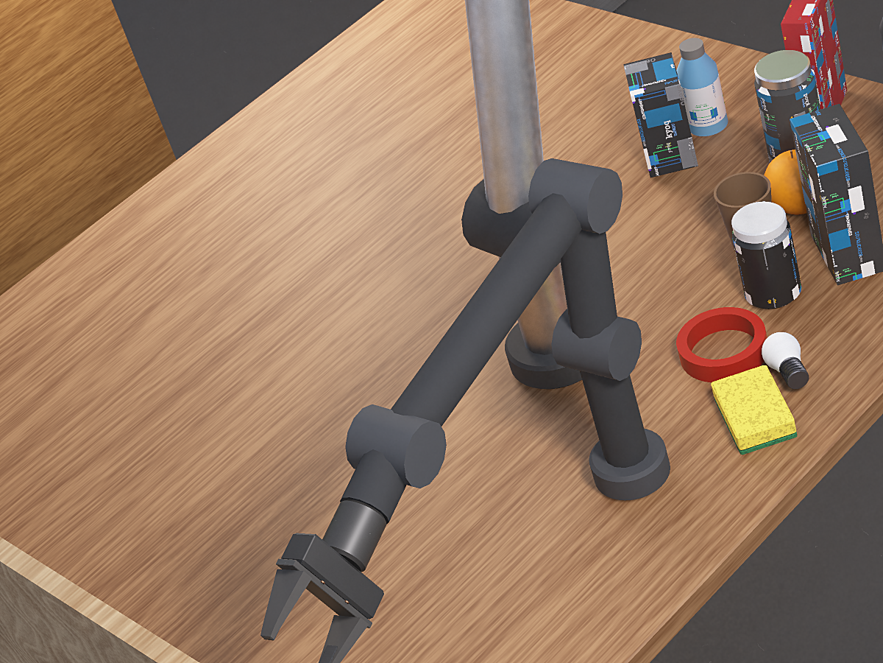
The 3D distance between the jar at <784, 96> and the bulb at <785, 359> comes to 1.2 ft.
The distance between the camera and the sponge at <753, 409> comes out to 7.4 ft.
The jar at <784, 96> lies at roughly 8.2 ft from the camera.
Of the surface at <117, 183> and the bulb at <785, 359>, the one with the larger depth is the surface at <117, 183>.
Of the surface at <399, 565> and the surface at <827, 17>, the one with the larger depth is the surface at <827, 17>.
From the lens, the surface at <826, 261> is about 8.0 ft away.
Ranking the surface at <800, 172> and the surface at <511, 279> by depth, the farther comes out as the surface at <800, 172>.
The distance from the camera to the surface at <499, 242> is 7.5 ft.
